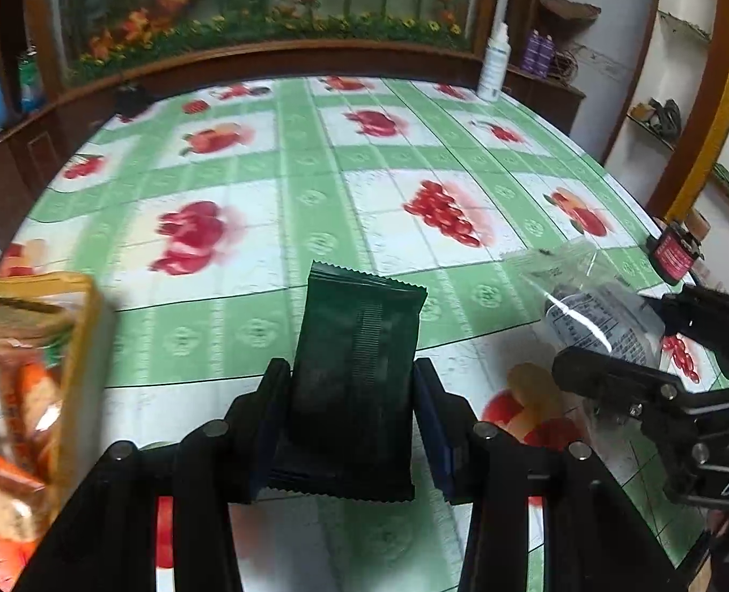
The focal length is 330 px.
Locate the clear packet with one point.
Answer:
[589,312]

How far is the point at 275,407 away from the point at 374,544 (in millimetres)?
91

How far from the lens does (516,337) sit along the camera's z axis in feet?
0.657

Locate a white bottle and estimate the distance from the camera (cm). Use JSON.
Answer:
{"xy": [492, 65], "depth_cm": 48.3}

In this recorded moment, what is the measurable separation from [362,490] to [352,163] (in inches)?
11.45

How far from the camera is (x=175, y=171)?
286 mm

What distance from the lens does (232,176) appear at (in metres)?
0.284

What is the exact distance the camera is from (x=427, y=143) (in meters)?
0.364

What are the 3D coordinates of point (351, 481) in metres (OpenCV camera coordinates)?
(-0.004, 0.062, 0.099)

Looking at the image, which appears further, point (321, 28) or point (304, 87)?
point (321, 28)

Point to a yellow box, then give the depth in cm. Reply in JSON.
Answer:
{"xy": [89, 294], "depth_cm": 14.0}

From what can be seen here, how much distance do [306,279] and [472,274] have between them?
0.386 feet

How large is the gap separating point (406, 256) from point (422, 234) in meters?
0.029

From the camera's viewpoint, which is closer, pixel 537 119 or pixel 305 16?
pixel 537 119

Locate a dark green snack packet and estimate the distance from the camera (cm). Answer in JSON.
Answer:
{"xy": [361, 317], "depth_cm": 12.7}

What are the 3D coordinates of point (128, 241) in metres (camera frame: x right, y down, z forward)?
(-0.195, -0.044, 0.220)

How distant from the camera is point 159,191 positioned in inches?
10.41

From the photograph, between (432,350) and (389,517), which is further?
(432,350)

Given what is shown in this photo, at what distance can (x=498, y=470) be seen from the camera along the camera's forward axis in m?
0.063

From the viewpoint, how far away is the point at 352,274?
138mm

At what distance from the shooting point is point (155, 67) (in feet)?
2.503

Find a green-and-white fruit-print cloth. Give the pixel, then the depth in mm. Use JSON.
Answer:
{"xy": [299, 189], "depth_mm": 277}
